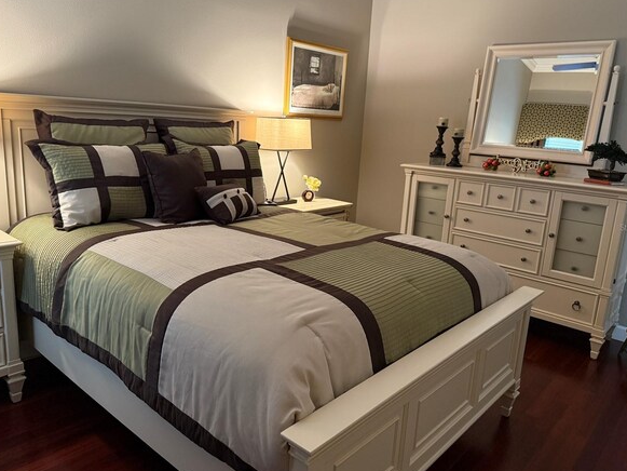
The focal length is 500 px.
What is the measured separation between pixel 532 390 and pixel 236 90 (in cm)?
256

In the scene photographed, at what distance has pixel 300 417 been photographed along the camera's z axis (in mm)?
1199

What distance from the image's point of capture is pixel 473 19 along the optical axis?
3.67 metres

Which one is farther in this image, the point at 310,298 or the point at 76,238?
the point at 76,238

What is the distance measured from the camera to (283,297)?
4.74 ft

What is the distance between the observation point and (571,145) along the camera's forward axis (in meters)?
3.28

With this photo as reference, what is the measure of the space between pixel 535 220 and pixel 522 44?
1256 mm

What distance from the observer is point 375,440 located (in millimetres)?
1361

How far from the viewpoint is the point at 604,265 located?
9.48 ft

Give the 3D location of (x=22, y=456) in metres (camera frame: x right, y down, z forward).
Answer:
(-1.08, 0.82, 1.85)

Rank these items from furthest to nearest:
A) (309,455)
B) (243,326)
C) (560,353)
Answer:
(560,353)
(243,326)
(309,455)

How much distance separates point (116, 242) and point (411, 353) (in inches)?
47.3

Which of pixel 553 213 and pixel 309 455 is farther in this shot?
pixel 553 213

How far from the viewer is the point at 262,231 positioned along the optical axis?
90.8 inches

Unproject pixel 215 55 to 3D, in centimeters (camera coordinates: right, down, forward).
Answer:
(-63, -116, 318)

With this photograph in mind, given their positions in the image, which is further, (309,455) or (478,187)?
(478,187)

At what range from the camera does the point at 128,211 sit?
2.35 m

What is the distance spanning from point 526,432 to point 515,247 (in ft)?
4.47

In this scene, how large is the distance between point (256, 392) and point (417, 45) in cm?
352

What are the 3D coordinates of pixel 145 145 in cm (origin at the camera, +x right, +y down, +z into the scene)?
(-87, -47, 258)

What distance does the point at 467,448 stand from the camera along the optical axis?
2062 millimetres

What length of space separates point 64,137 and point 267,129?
51.8 inches

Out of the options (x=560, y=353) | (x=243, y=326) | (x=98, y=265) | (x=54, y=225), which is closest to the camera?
(x=243, y=326)
